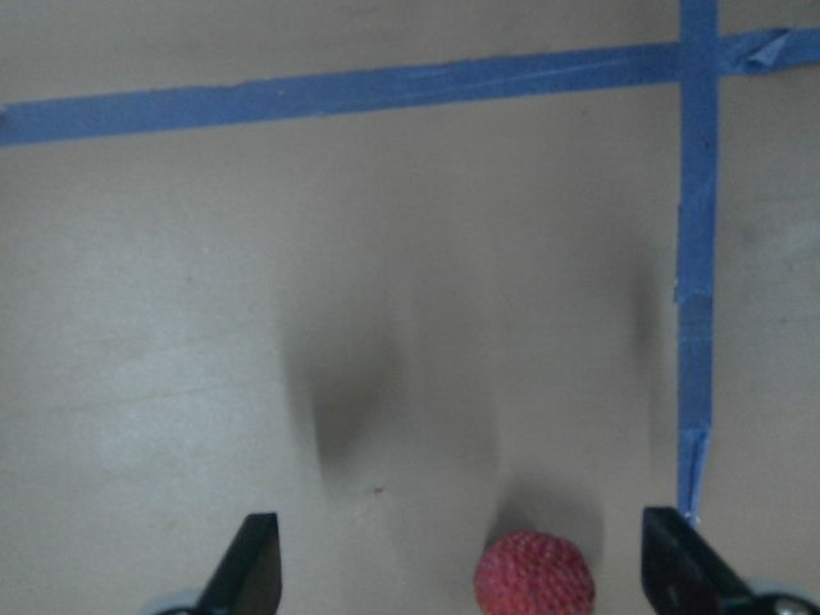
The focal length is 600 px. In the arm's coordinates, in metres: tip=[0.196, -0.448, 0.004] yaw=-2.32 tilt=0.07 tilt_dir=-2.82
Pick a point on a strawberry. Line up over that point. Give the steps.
Strawberry: at (533, 573)
Spot straight below the gripper: (451, 502)
Offset right in the picture ≈ 0.019 m
Offset up in the picture ≈ -0.011 m
Picture right, in the arm's axes = (cos(yaw), sin(yaw)) = (cos(-2.32), sin(-2.32)) = (-0.681, -0.732)
Picture up, in the arm's axes = (-sin(yaw), cos(yaw)) = (0.732, -0.681)
Move = offset right · picture right + offset up · picture up = 0.019 · (-0.681, -0.732) + (-0.011) · (0.732, -0.681) = (-0.021, -0.006) m
New position = tip + move = (0.196, -0.448) + (-0.021, -0.006) = (0.175, -0.454) m
Length of the move = √((-0.021)² + (-0.006)²) = 0.022 m
Already lined up (within 0.02 m)? 0.022 ≥ 0.02, so no
